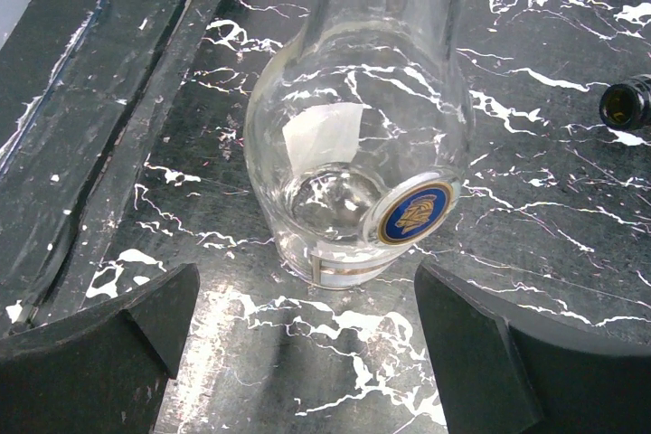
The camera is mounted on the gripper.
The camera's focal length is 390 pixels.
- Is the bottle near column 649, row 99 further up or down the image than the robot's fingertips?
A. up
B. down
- A. up
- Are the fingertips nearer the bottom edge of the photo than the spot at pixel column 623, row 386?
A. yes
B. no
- B. no
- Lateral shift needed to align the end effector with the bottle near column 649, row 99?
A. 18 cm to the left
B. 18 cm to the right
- B. 18 cm to the right
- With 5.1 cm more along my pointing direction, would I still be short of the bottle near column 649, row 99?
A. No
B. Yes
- B. Yes
